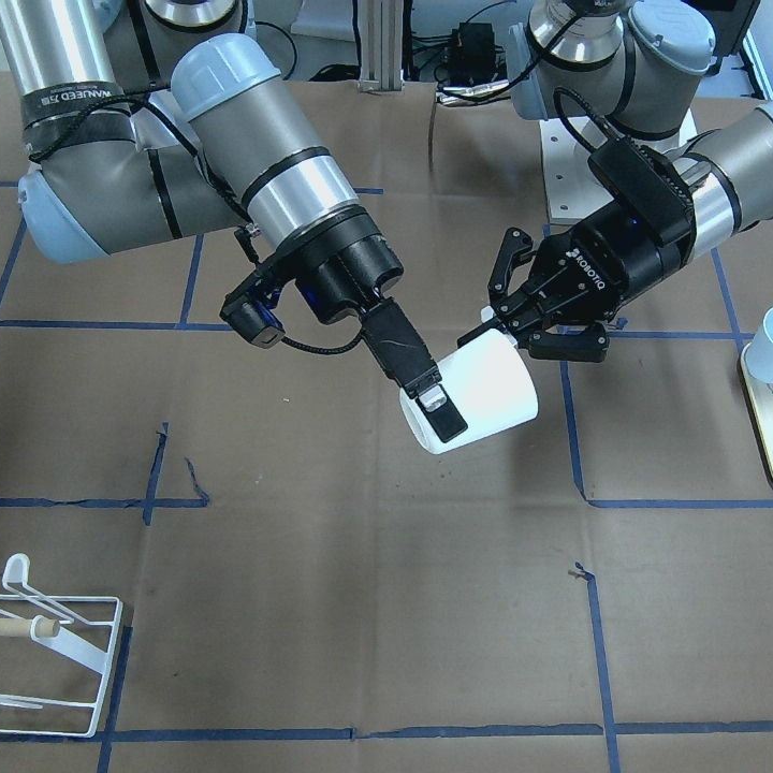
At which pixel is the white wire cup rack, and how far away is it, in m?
(55, 684), 0.741 m
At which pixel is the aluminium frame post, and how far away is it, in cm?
(381, 20), 109.1 cm
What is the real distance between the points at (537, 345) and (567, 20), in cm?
49.9
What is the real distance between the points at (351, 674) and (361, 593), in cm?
8.3
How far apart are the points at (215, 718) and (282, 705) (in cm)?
6.6
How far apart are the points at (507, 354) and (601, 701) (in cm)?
42.2
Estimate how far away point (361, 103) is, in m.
1.168
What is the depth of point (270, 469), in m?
0.866
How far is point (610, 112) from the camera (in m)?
0.988
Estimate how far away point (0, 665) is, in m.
0.749
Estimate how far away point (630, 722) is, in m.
0.749
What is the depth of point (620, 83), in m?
0.944
